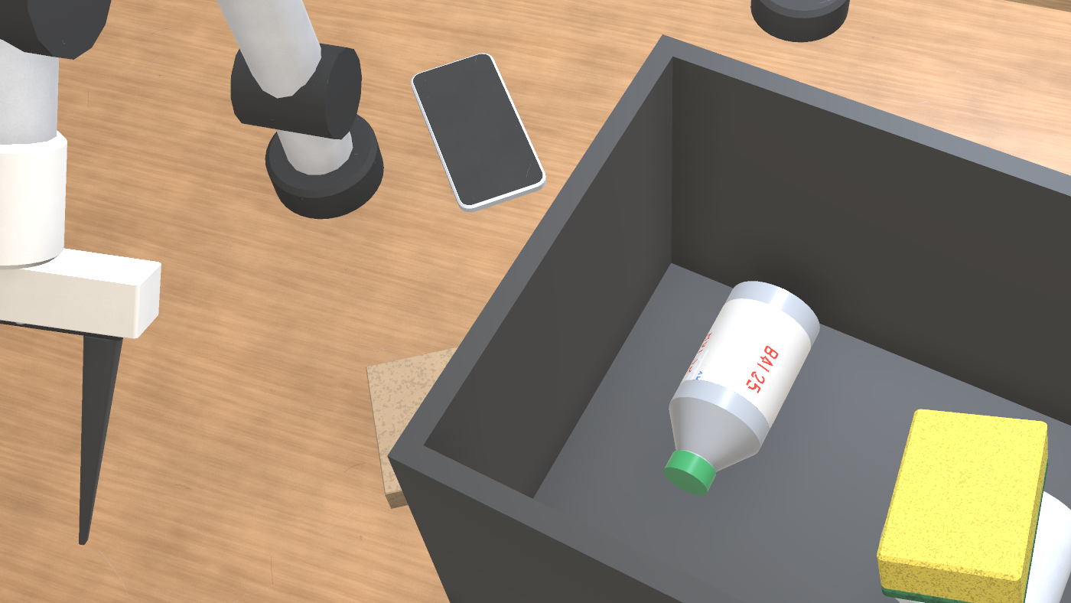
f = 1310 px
**Question:** Find the depth of the bottle at <737, 382>.
(A) 81.0 cm (B) 45.5 cm (C) 144.5 cm
**Answer:** (A) 81.0 cm

**Question:** What's the camera's distance to the spot at <345, 179>?
(A) 23.1 cm (B) 195.1 cm (C) 95.8 cm (D) 47.1 cm
**Answer:** (C) 95.8 cm

**Question:** Measure the phone at <477, 132> to the spot at <140, 450>, straight line.
(A) 34.1 cm (B) 9.4 cm (C) 14.4 cm (D) 22.2 cm
**Answer:** (A) 34.1 cm

**Question:** How far are the bottle at <737, 382> and the sponge at <965, 510> from each other?
(A) 28.8 cm (B) 17.1 cm
**Answer:** (B) 17.1 cm

**Question:** What's nearer the camera in this picture, the phone at <477, 132> or the sponge at <965, 510>?
(A) the phone (B) the sponge
**Answer:** (B) the sponge

